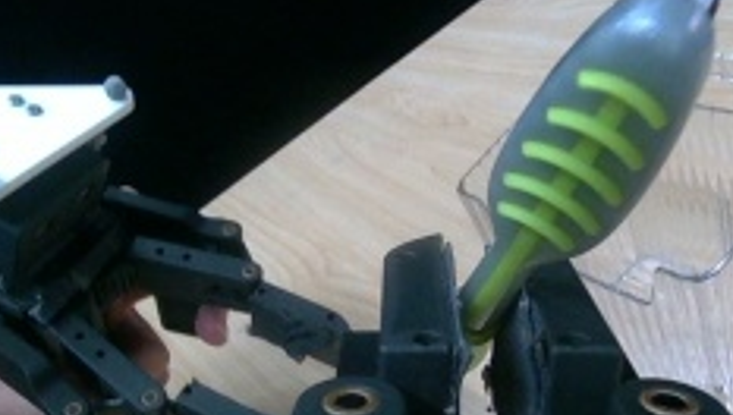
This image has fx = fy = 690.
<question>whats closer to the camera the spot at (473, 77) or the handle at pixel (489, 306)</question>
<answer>handle at pixel (489, 306)</answer>
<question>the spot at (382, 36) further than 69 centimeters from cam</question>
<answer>Yes</answer>
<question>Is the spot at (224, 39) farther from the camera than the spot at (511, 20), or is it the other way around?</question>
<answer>spot at (224, 39)</answer>
